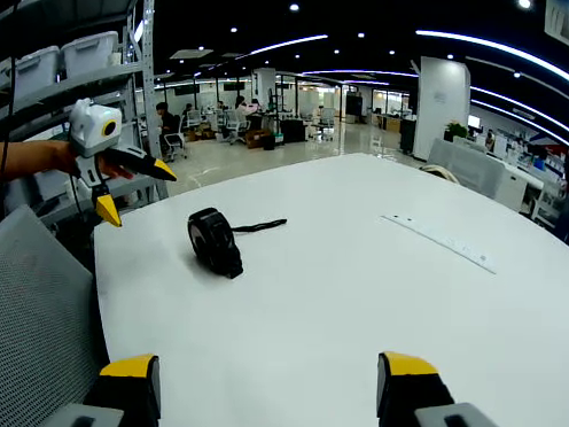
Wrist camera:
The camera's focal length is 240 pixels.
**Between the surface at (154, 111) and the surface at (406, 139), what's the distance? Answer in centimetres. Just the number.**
530

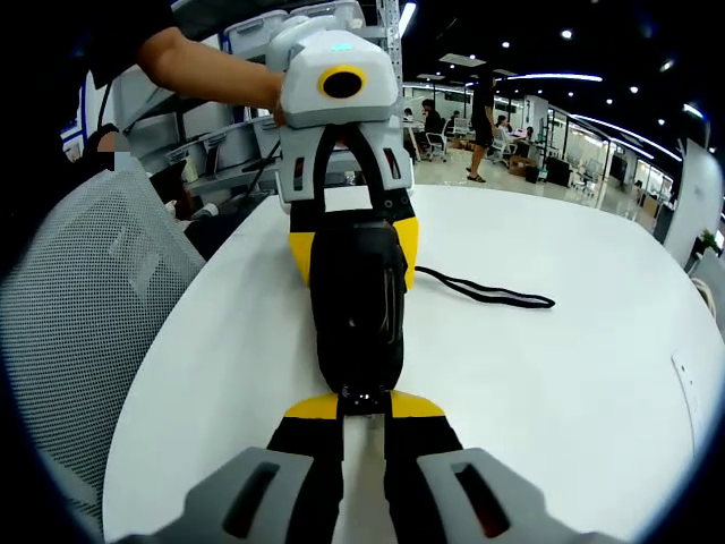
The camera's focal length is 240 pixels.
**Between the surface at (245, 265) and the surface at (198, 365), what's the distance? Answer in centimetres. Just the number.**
13

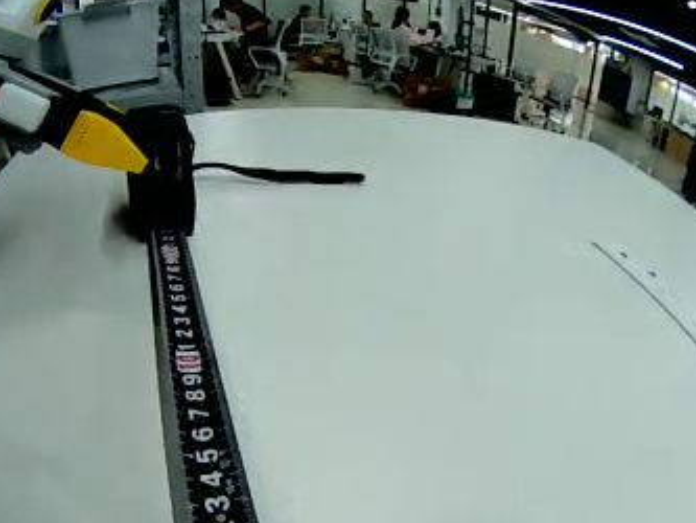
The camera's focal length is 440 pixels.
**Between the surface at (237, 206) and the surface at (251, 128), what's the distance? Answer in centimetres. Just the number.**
24

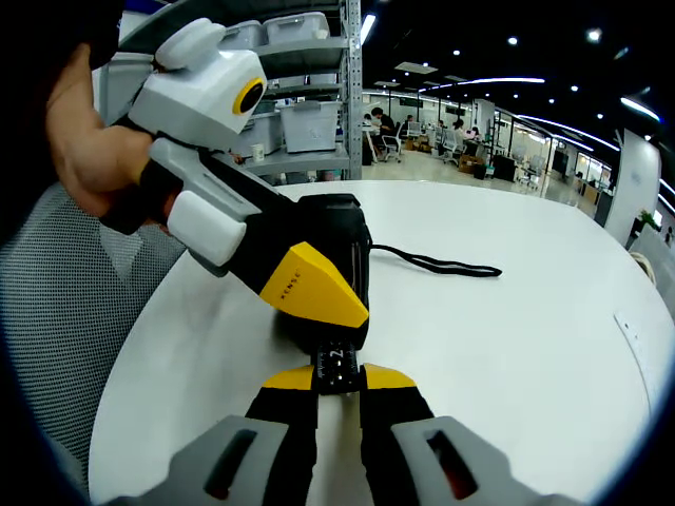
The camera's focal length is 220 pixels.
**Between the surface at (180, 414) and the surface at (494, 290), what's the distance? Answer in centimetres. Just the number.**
28

